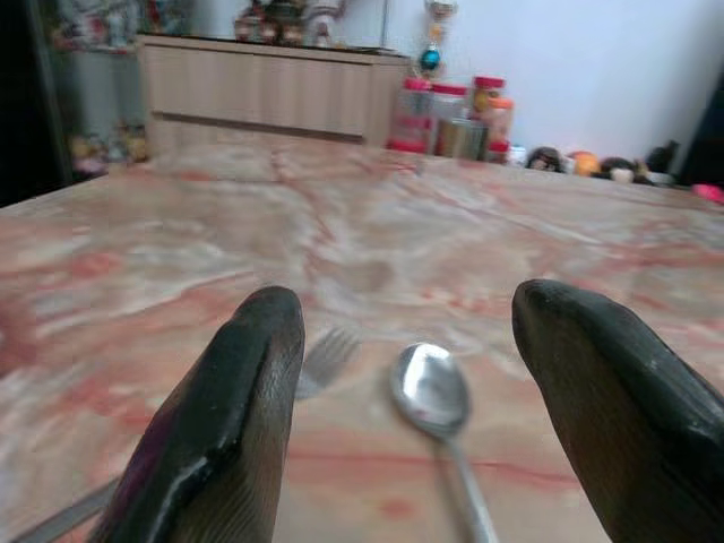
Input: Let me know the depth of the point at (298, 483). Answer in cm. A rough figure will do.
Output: 19
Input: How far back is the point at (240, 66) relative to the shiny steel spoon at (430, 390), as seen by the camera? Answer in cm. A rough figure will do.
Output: 77
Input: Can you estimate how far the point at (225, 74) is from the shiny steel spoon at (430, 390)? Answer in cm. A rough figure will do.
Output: 99
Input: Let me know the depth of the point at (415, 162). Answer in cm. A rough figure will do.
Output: 80
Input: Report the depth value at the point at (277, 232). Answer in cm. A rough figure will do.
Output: 45
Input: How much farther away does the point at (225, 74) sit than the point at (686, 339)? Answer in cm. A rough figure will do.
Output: 70
